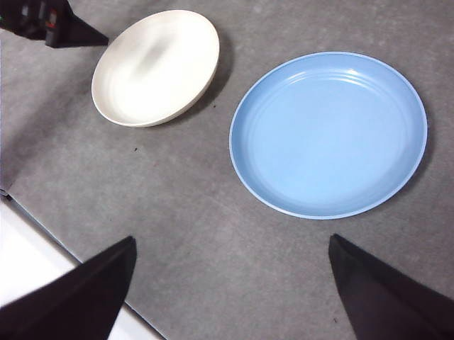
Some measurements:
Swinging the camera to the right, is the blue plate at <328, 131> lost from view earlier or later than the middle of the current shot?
later
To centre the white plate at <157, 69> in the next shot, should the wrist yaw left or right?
left
